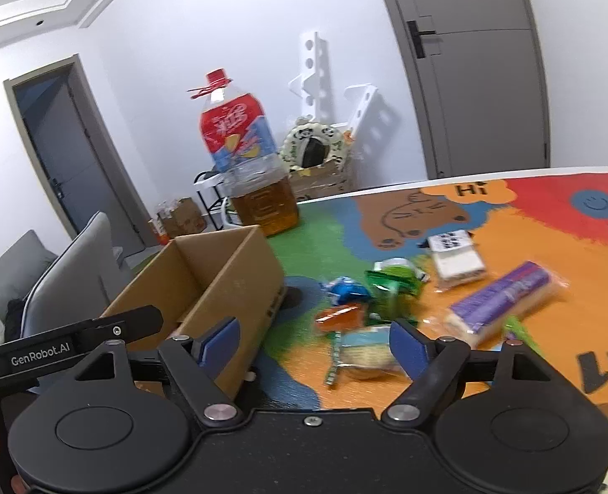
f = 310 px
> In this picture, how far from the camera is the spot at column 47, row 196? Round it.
About 170 cm.
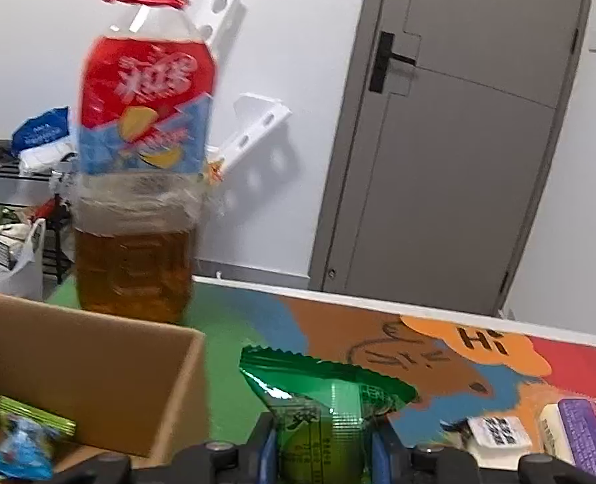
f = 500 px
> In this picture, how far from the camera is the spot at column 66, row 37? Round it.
About 169 cm.
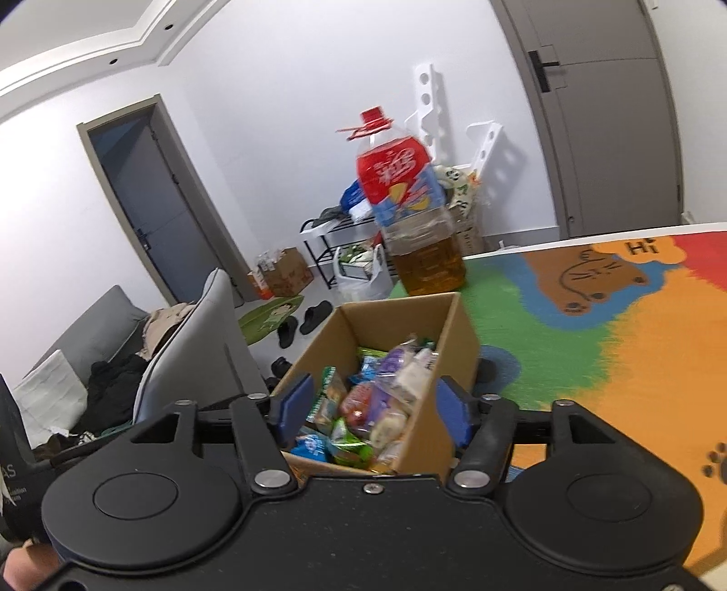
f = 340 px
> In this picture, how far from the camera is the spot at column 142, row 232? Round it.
About 254 cm.
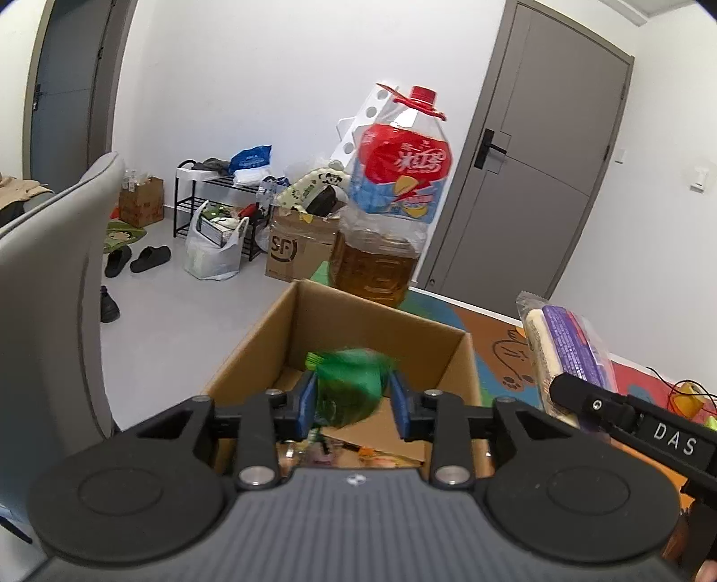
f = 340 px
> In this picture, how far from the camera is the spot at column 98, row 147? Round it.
About 172 cm.
